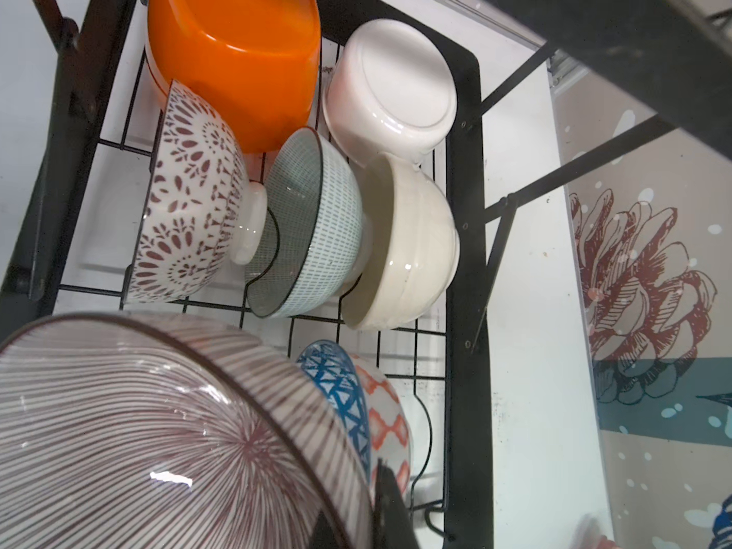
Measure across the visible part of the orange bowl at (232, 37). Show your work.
Real size ≈ 10.0 cm
Opposite edges: (148, 67), (318, 67)
Size in pixels = 318 − 148 = 170 px
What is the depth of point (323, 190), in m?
0.18
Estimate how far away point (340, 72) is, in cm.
25.2
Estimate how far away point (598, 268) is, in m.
0.49
